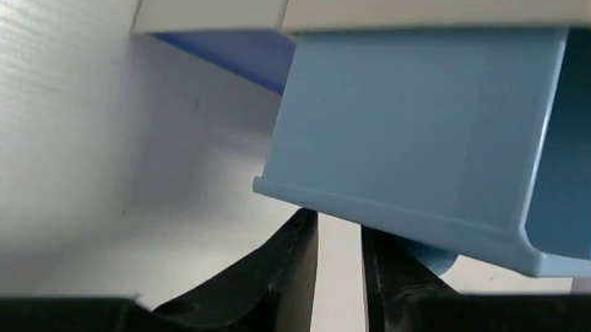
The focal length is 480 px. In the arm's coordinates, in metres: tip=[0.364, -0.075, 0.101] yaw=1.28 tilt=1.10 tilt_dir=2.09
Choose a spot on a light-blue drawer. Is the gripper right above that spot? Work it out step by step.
Light-blue drawer: at (439, 142)
Spot straight below the gripper: (175, 183)
Gap right in the picture ≈ -0.019 m (measured parallel to the ground, though from here the point appears right of the landing spot)
Gap up in the picture ≈ 0.030 m
Picture right, in the arm's axes = (cos(yaw), sin(yaw)) = (cos(1.28), sin(1.28)) = (0.287, 0.958)
Picture up, in the arm's axes = (-sin(yaw), cos(yaw)) = (-0.958, 0.287)
Move = gap right × picture right + gap up × picture up = -0.019 × (0.287, 0.958) + 0.030 × (-0.958, 0.287) = (-0.034, -0.010) m
Target = tip + move = (0.364, -0.075) + (-0.034, -0.010) = (0.330, -0.085) m
Distance to move = √((-0.034)² + (-0.010)²) = 0.035 m
Lined up (within 0.02 m)? 0.035 ≥ 0.02, so no
